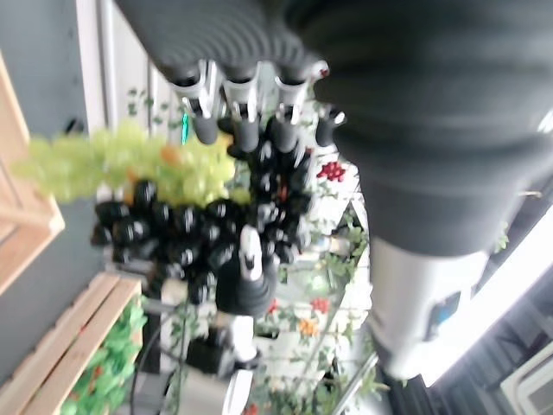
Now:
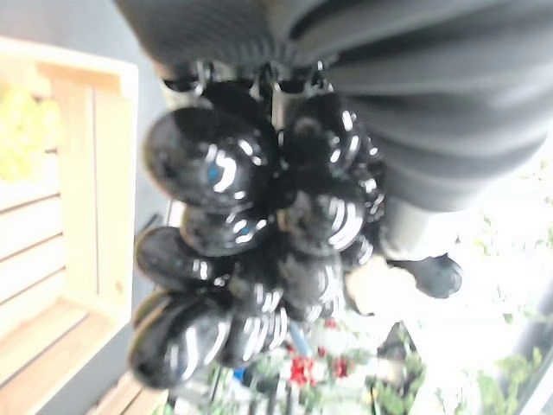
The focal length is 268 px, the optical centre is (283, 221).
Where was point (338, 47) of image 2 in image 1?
moved
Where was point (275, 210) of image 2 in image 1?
moved
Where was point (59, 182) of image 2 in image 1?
out of view
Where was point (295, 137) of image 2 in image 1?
moved
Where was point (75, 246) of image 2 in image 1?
out of view
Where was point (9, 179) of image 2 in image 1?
out of view
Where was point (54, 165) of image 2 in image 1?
out of view
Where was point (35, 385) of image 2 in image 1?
out of view
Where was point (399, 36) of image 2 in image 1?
on the gripper
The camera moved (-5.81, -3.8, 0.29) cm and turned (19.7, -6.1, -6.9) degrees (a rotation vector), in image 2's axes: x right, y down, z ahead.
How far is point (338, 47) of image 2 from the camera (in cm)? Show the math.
Same point in image 1: it moved, so can't triangulate
Depth ≈ 4.7 cm
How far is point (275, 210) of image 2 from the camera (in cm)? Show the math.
Same point in image 1: it moved, so can't triangulate
Depth ≈ 7.7 cm
